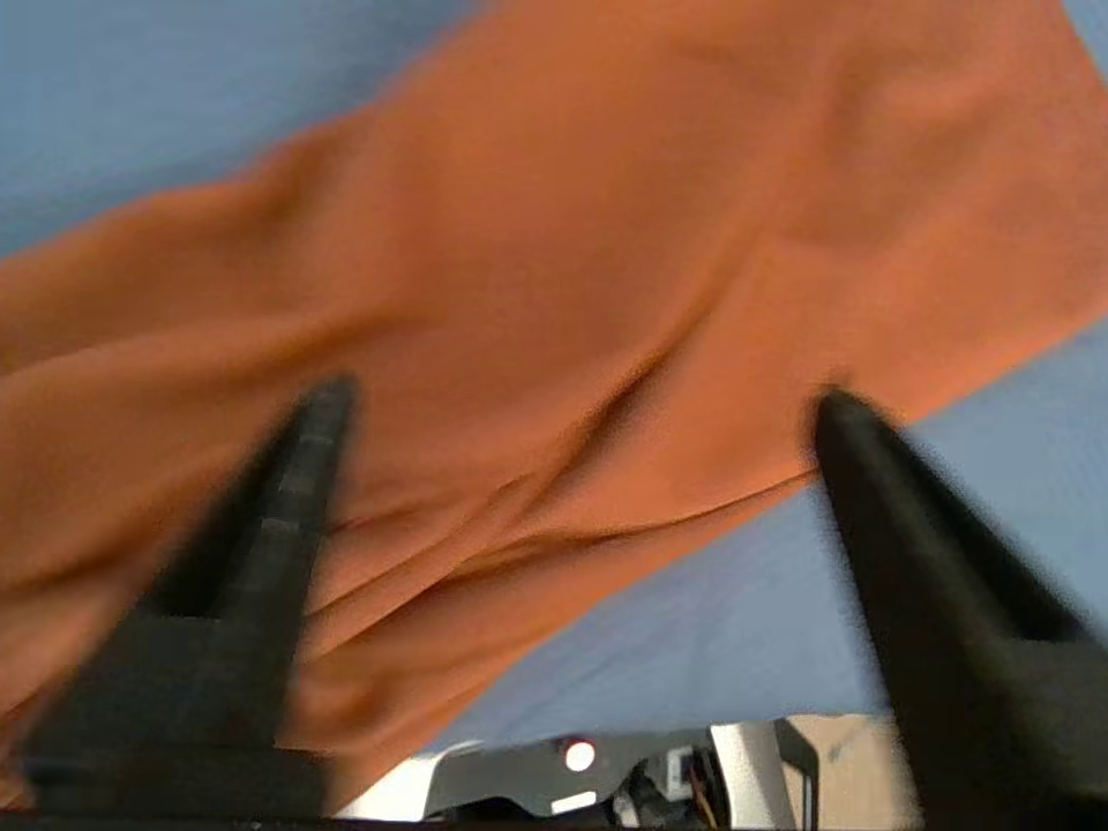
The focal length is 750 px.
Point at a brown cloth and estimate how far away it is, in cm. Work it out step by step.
Location: (678, 209)
Edge pixels: (288, 145), (543, 640)
Apparent size = sqrt((543 - 288)**2 + (640 - 145)**2) = 557 px
True size ~ 16.6 cm
Depth = focal length * true size / apparent size = 750 * 16.6 / 557 = 22.4 cm
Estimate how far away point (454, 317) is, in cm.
22.3
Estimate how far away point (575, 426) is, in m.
0.223
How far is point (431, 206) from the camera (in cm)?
21.7
